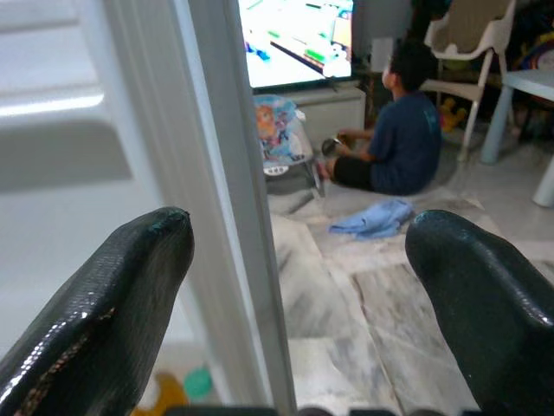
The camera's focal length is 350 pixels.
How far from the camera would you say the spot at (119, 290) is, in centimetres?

The estimated depth of the spot at (119, 290) from the camera is 6.3 centimetres.

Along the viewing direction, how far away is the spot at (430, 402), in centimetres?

The depth of the spot at (430, 402) is 85.9 centimetres.

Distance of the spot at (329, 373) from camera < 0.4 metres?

No

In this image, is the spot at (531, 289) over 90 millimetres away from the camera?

No

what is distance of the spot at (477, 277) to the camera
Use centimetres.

In this image, the depth of the spot at (477, 277) is roughly 7.3 centimetres.

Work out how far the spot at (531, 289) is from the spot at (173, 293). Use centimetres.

The actual distance between the spot at (531, 289) and the spot at (173, 293) is close to 7.9 centimetres.

